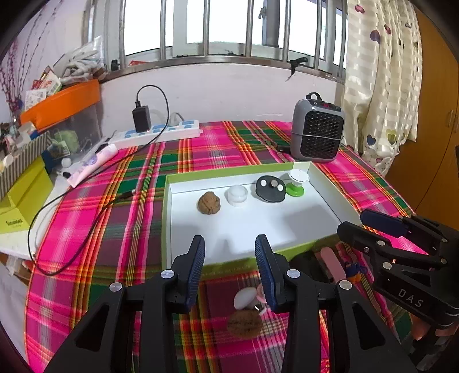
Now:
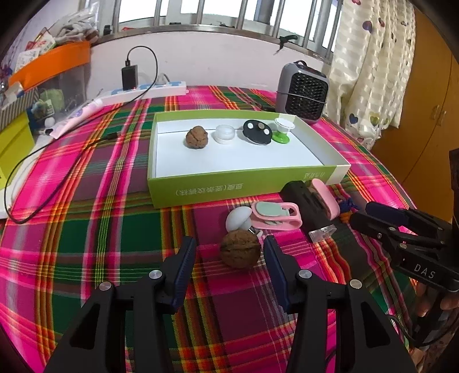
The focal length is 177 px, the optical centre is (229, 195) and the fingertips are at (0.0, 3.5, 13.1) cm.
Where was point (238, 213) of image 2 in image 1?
[245, 294]
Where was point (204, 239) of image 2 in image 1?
[215, 313]
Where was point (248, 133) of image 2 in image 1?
[261, 191]
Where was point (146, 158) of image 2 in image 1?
[161, 225]
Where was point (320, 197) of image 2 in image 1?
[326, 270]
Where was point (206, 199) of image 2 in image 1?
[217, 277]
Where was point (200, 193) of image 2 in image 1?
[213, 271]
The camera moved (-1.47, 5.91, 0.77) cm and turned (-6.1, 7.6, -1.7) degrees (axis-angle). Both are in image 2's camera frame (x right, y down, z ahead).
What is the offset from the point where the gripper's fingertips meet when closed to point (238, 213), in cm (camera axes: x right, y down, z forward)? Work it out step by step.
In image 1: (245, 294)
Lens distortion: too large to triangulate
Depth ≈ 13.6 cm
Right of the camera = (x − centre x) × depth ÷ focal length = (238 − 229) × 13.6 ÷ 177 = 0.7 cm
Down from the camera = (y − centre y) × depth ÷ focal length = (213 − 195) × 13.6 ÷ 177 = 1.4 cm
Offset = (right, down, depth) − fingertips = (0.7, 1.4, 13.6) − (0.0, 3.5, 13.1) = (0.7, -2.1, 0.5) cm
Between the fingers? no
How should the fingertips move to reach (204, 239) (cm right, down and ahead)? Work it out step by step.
In image 1: (215, 313)
Lens distortion: too large to triangulate
Depth ≈ 13.9 cm
Right of the camera = (x − centre x) × depth ÷ focal length = (204 − 229) × 13.9 ÷ 177 = -2.0 cm
Down from the camera = (y − centre y) × depth ÷ focal length = (239 − 195) × 13.9 ÷ 177 = 3.5 cm
Offset = (right, down, depth) − fingertips = (-2.0, 3.5, 13.9) − (0.0, 3.5, 13.1) = (-2.0, 0.0, 0.8) cm
Between the fingers? maybe
